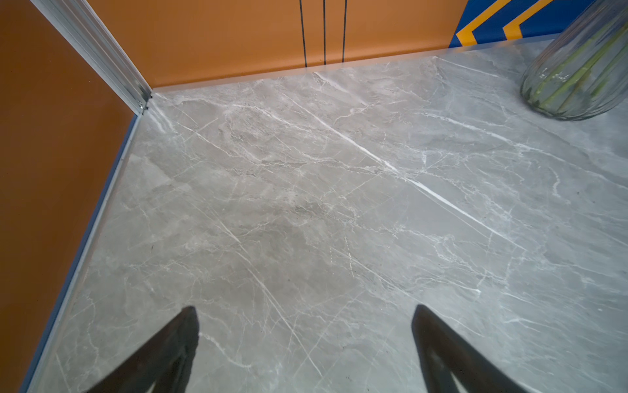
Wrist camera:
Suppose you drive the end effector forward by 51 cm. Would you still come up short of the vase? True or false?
False

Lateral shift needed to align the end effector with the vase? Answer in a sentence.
To line the gripper up with the vase, it needs to move 33.6 cm right.

